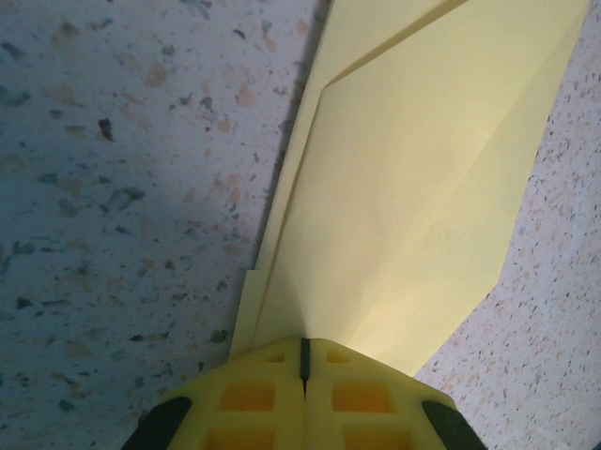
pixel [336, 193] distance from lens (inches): 3.3
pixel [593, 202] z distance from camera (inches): 6.0
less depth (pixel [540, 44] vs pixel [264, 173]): pixel [264, 173]
